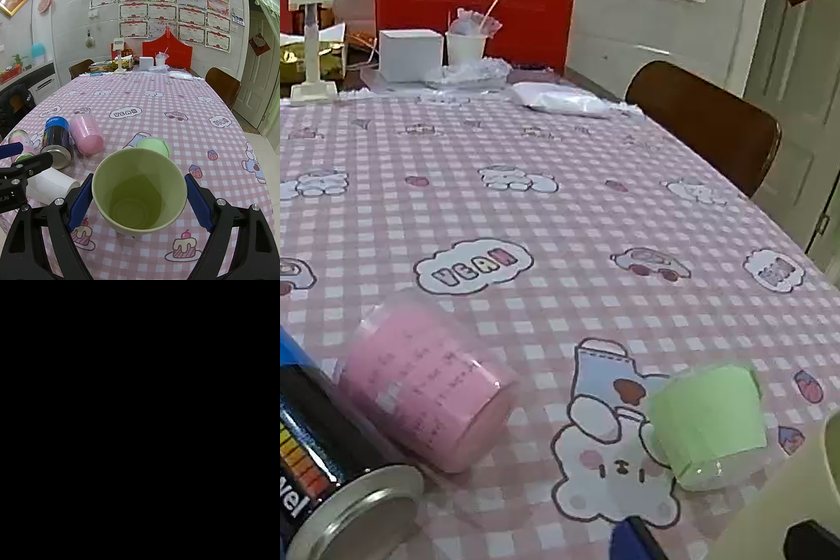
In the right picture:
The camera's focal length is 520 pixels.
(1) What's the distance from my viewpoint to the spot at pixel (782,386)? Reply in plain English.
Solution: Close to 0.347 m.
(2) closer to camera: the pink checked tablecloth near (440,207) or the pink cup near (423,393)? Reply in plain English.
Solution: The closer one is the pink cup.
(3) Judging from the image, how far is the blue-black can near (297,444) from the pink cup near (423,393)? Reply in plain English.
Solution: It comes to 0.064 m.
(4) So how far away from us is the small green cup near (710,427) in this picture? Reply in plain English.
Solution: About 0.225 m.
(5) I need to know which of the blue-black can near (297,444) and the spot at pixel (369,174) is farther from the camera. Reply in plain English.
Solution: The spot at pixel (369,174) lies farther out.
